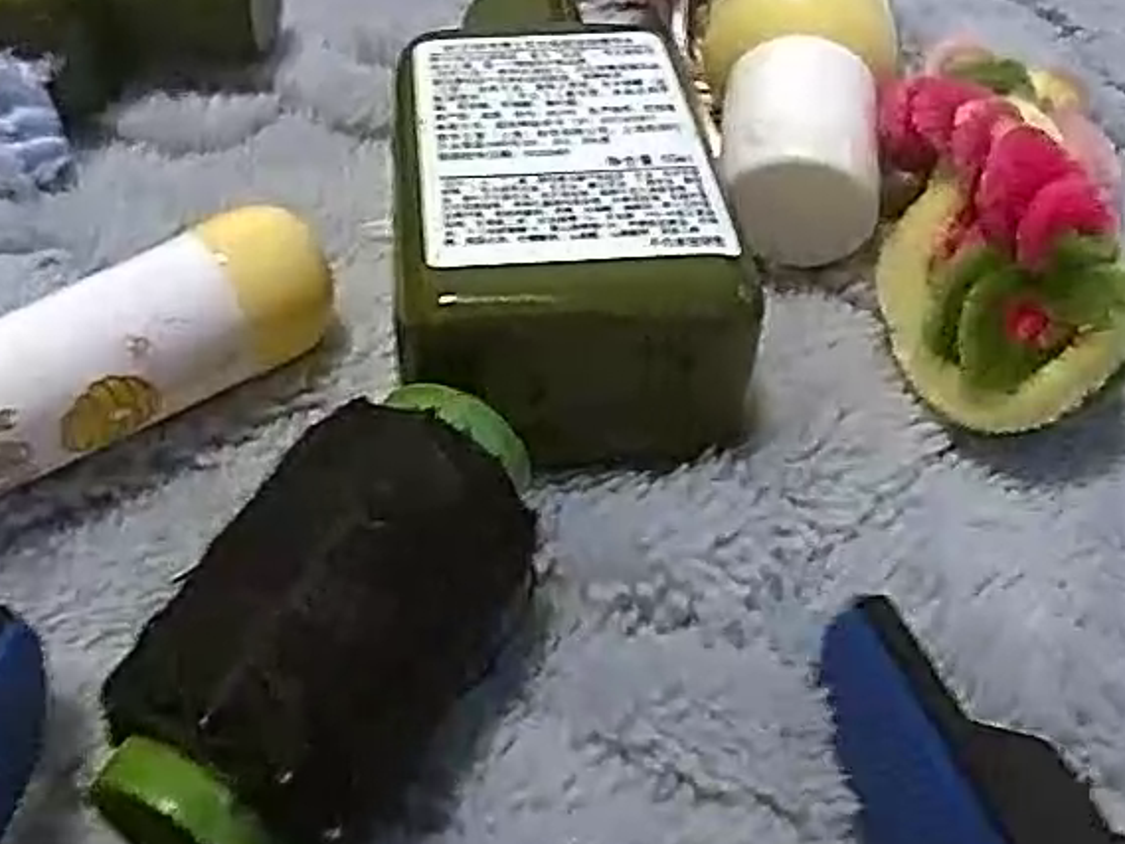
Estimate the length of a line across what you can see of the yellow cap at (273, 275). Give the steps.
Actual size ≈ 2.0 cm
Edges: (241, 208), (309, 348)
Size in the image = √((309 − 241)² + (348 − 208)²) = 156 px
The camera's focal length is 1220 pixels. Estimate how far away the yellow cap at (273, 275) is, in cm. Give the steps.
Depth = focal length × actual size ÷ size in the image = 1220 × 2.0 ÷ 156 = 15.6 cm
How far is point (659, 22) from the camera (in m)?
0.185
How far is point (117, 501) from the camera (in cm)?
14.1
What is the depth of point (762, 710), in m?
0.113
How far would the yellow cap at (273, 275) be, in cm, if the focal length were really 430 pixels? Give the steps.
Depth = focal length × actual size ÷ size in the image = 430 × 2.0 ÷ 156 = 5.5 cm
